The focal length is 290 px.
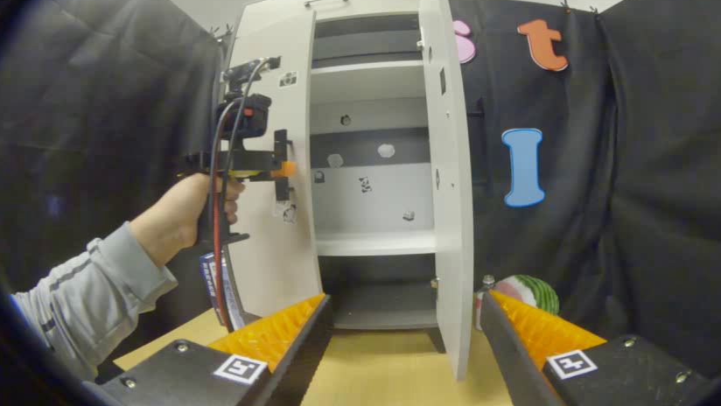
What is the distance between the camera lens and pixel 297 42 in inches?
20.27

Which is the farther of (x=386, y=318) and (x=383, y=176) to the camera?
(x=383, y=176)

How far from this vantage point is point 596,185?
2.504ft

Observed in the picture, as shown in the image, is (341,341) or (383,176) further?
(383,176)

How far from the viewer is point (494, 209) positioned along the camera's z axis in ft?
2.984

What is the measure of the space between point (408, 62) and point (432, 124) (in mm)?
177

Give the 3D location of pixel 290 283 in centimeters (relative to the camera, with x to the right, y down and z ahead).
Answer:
(-16.3, 20.7, 60.2)

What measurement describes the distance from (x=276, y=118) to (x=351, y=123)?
35.5 cm

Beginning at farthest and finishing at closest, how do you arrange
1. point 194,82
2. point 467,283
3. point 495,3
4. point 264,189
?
point 194,82, point 495,3, point 264,189, point 467,283

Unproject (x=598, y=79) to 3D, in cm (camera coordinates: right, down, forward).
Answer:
(86.1, -51.3, 66.1)

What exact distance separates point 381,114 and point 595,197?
855 millimetres

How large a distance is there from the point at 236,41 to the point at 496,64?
862 millimetres

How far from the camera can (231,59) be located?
584mm

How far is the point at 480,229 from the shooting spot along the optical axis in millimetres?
936

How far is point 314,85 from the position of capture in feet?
2.148

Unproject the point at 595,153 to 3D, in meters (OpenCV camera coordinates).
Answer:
(0.830, -0.188, 0.731)

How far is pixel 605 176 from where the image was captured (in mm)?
733

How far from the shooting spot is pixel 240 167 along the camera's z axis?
0.338 metres

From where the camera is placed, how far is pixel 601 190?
754mm

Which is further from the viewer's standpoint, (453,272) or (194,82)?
(194,82)

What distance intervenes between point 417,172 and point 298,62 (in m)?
0.507

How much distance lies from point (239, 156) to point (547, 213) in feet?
3.238

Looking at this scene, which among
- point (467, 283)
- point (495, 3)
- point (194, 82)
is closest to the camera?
point (467, 283)
